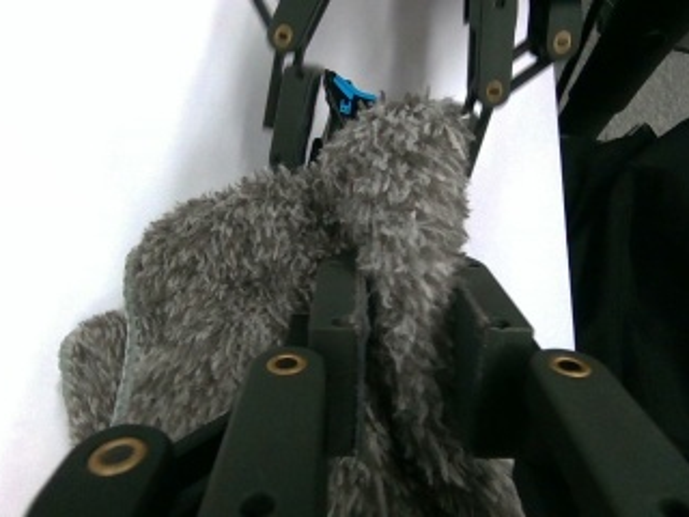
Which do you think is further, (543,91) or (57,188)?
(543,91)

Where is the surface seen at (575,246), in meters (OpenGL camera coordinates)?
(0.153, 0.008, -0.304)

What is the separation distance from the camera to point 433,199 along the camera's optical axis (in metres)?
0.093

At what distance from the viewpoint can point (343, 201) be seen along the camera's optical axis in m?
0.100

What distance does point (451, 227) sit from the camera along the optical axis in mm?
92

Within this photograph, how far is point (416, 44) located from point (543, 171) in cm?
8.7

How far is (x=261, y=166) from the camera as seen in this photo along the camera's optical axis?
199 millimetres

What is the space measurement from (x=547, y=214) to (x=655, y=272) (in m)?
0.115

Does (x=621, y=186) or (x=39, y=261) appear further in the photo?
(x=621, y=186)

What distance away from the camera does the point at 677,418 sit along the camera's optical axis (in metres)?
0.243

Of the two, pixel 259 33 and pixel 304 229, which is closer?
pixel 304 229

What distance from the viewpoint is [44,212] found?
182 mm

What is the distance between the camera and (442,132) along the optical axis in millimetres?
96

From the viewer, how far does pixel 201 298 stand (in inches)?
4.62

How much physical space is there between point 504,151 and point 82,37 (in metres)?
0.195

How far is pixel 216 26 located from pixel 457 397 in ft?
0.667

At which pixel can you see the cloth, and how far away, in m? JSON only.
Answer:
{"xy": [225, 268], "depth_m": 0.117}

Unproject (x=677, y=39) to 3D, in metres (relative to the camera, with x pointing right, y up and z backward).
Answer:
(0.283, 0.186, -0.387)
